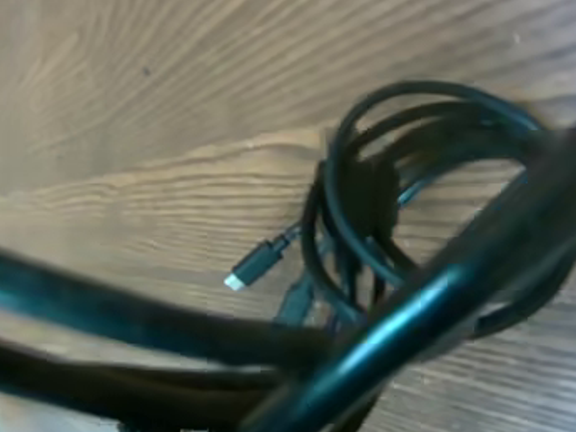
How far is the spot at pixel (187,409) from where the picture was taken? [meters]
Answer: Looks like 0.081 meters.
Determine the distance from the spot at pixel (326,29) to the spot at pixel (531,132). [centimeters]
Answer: Roughly 10.1 centimeters.
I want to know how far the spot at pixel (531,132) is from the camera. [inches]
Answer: The depth is 7.2 inches.
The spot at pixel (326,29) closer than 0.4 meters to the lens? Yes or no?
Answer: yes
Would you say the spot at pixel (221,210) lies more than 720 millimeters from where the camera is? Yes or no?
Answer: no
